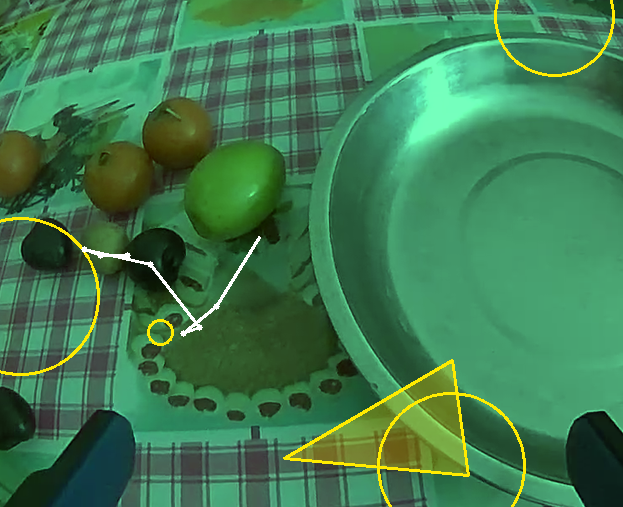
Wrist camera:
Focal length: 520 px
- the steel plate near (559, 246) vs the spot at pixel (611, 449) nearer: the spot at pixel (611, 449)
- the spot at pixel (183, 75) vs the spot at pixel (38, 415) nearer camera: the spot at pixel (38, 415)
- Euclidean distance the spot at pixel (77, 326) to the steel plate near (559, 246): 23 cm
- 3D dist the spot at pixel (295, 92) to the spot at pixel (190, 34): 11 cm
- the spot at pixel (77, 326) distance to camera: 22 cm
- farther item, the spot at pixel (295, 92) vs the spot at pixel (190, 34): the spot at pixel (190, 34)
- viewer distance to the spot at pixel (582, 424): 9 cm
